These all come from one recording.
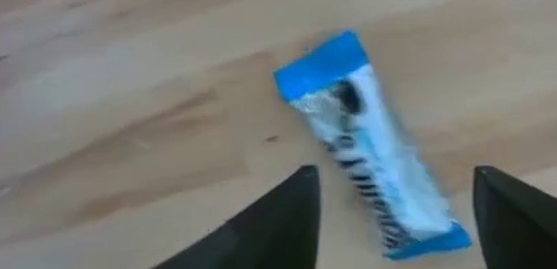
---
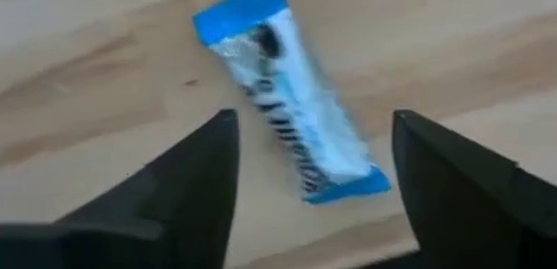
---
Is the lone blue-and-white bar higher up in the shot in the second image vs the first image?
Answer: Yes.
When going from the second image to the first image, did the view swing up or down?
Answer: Up.
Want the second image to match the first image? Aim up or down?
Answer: Up.
